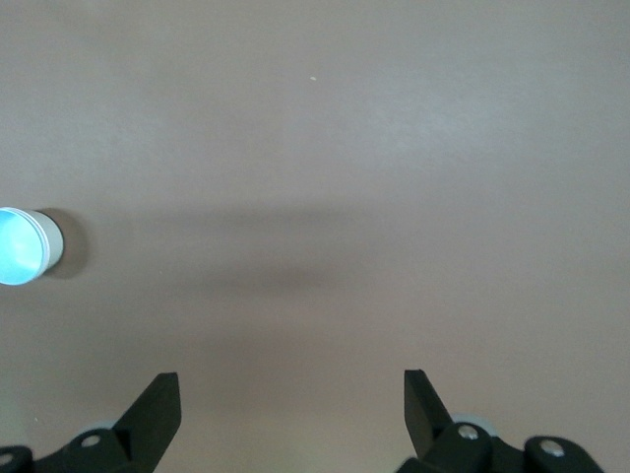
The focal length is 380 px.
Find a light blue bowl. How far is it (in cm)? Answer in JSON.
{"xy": [30, 234], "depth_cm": 60.6}
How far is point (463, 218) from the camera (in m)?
0.54
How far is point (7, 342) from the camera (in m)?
0.68
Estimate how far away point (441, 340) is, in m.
0.58
